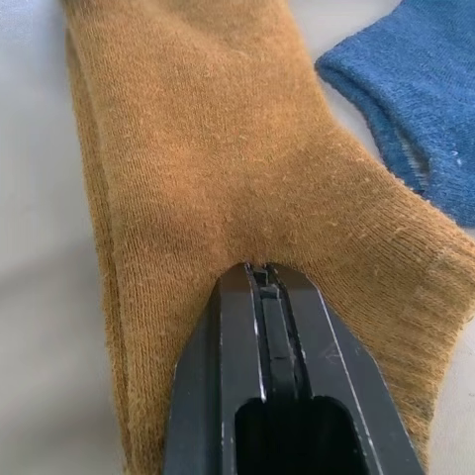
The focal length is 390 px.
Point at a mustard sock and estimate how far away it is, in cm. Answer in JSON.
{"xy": [234, 179], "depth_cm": 10.5}
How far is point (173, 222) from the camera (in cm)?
9.3
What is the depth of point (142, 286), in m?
0.09
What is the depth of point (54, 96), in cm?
13.4
